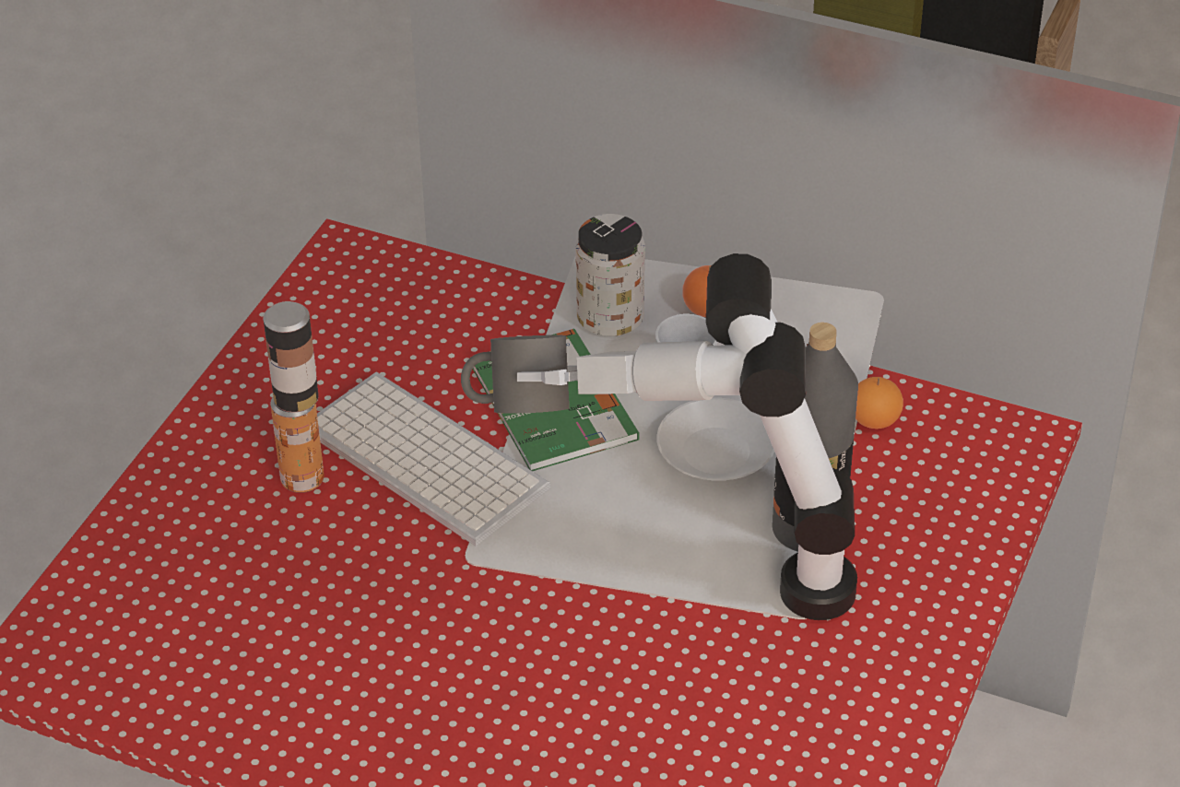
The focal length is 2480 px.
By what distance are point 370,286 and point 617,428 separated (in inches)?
17.34

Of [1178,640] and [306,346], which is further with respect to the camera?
[1178,640]

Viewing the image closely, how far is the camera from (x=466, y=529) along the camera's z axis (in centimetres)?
294.6

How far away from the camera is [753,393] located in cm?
252.7

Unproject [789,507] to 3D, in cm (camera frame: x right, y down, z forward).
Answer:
(23.3, 13.3, 289.3)

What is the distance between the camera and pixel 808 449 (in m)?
2.697

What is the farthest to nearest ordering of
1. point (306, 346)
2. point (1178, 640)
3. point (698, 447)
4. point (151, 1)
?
point (151, 1) → point (1178, 640) → point (698, 447) → point (306, 346)

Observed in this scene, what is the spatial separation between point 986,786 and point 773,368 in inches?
59.35

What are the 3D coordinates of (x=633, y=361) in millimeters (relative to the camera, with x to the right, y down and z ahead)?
(46, -33, 2591)

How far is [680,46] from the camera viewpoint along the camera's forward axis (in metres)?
3.360

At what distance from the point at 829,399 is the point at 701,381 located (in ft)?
0.850

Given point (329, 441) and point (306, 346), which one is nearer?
point (306, 346)

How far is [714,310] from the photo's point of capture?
254.8 centimetres

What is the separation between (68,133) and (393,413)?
2.200m

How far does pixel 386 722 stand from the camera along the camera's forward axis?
275.1 cm

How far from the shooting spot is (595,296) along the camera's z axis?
316.9 centimetres

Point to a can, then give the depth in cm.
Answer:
[298,449], 296.2 cm

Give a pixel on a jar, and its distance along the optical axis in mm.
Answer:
[610, 275], 3140 mm

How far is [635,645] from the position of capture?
2831mm
